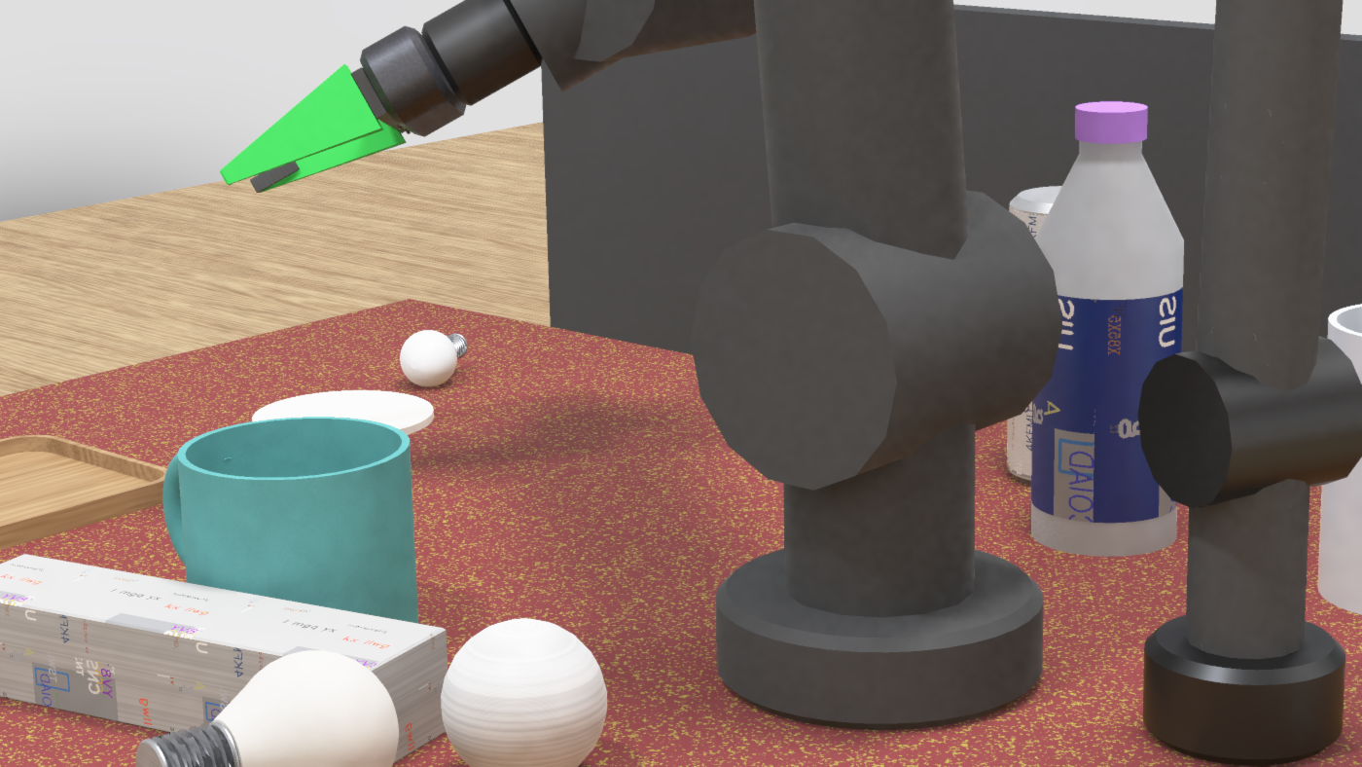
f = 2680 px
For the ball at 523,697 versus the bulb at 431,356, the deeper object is the bulb.
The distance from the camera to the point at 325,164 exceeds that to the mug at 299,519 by 0.254 m.
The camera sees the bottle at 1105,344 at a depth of 1.120 m.
